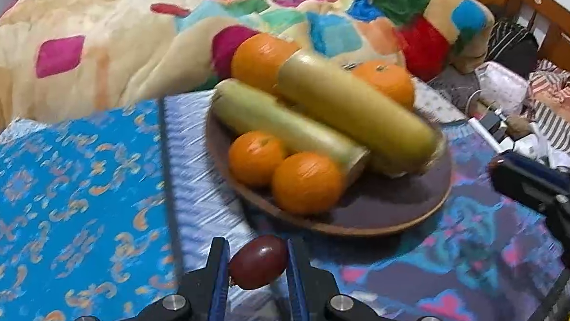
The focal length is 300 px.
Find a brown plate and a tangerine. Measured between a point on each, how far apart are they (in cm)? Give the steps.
Brown plate: at (380, 205), depth ≈ 18.1 cm
Tangerine: at (257, 153), depth ≈ 16.5 cm
Difference across the image ≈ 8.6 cm
Depth difference = 18.1 − 16.5 = 1.6 cm
Total distance = √(difference across the image² + depth difference²) = √(8.6² + 1.6²) = 8.7 cm
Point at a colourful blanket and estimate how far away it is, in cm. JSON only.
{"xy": [83, 46], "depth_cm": 39.4}
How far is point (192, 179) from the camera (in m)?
0.20
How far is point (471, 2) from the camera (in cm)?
47.1
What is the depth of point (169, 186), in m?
0.19
